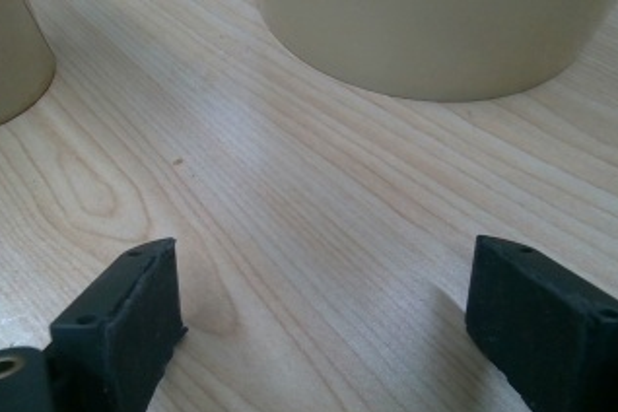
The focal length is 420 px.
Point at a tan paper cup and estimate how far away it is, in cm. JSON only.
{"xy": [416, 49], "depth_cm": 12.7}
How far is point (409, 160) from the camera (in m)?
0.13
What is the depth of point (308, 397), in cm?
9.6
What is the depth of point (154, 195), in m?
0.12
